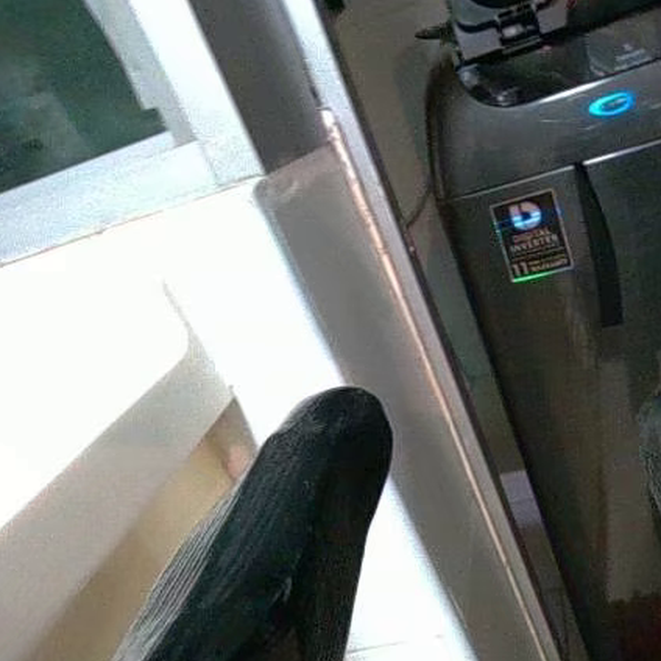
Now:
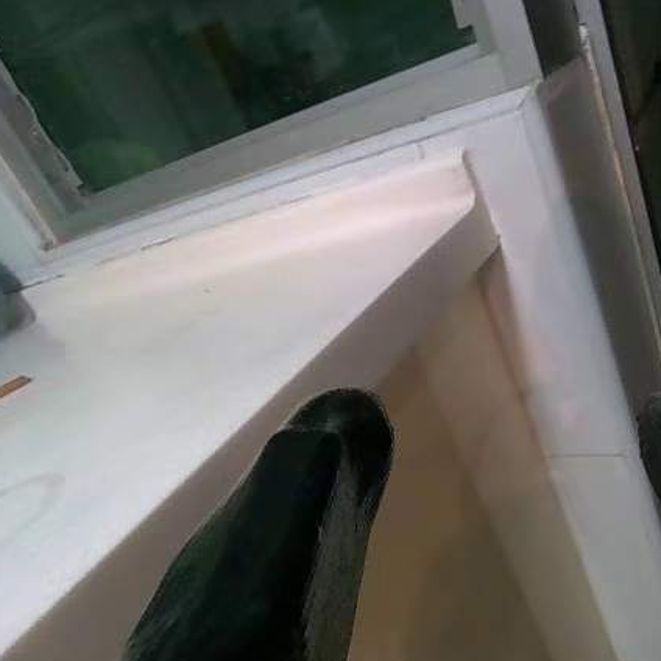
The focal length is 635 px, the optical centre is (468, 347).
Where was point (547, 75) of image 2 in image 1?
[273, 171]
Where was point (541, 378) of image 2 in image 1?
hidden
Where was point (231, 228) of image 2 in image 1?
out of view
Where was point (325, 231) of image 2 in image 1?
out of view
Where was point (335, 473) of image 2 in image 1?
on the gripper
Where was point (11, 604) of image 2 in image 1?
out of view
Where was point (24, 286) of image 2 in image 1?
out of view
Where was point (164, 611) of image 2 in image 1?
on the gripper
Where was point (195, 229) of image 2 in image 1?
out of view
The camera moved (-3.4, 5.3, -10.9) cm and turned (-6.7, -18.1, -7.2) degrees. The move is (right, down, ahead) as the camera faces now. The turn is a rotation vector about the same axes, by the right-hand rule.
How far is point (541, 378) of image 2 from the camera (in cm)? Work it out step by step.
Match in image 1: hidden, so can't triangulate
Depth by eye: about 46.9 cm
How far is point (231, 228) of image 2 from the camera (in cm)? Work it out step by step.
Match in image 1: out of view, so can't triangulate
Depth by eye: about 50.7 cm
